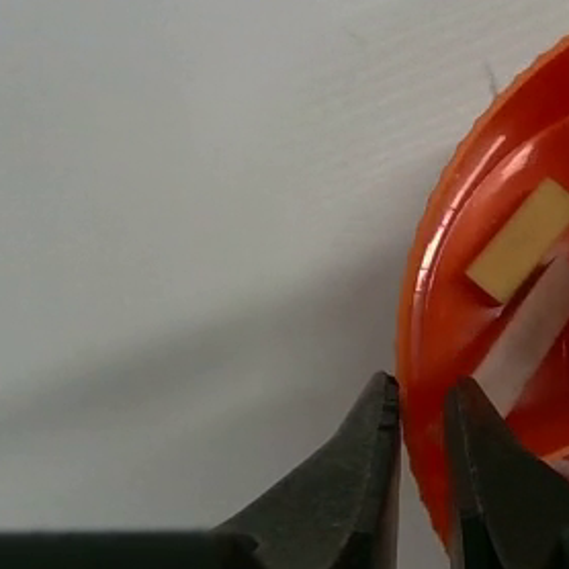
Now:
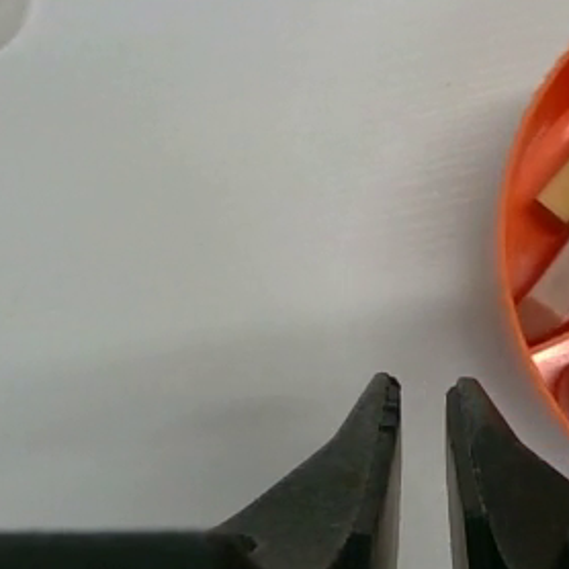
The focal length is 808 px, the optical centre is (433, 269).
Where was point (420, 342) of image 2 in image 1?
hidden
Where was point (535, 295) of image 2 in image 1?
hidden
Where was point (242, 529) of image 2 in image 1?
on the gripper
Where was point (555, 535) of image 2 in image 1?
on the gripper
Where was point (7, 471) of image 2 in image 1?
out of view
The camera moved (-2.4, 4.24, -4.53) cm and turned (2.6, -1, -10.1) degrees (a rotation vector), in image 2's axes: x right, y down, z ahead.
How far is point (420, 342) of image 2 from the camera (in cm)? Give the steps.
Same point in image 1: hidden, so can't triangulate
Estimated depth ≈ 28.6 cm
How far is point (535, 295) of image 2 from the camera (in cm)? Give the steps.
Same point in image 1: hidden, so can't triangulate
Estimated depth ≈ 21.6 cm
